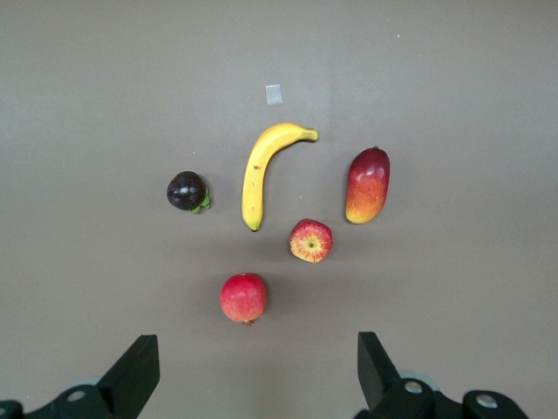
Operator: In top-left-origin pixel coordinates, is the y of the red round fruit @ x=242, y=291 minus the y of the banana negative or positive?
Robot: Positive.
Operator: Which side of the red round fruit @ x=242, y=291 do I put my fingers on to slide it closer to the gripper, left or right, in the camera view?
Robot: Left.
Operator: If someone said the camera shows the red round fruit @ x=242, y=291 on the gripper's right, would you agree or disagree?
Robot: Disagree.
